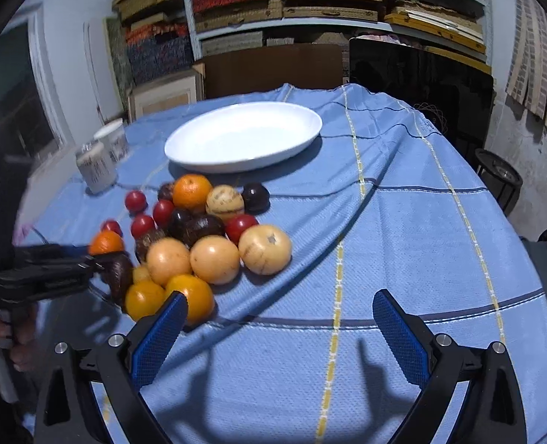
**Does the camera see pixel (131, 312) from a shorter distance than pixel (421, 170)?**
yes

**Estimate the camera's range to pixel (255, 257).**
0.167 m

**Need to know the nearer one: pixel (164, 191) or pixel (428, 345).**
pixel (428, 345)

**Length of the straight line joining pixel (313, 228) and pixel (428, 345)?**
0.156 m

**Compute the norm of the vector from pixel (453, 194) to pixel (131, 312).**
0.365 m

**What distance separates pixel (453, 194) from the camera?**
0.223 m

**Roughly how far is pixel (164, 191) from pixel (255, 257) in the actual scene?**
0.165 m

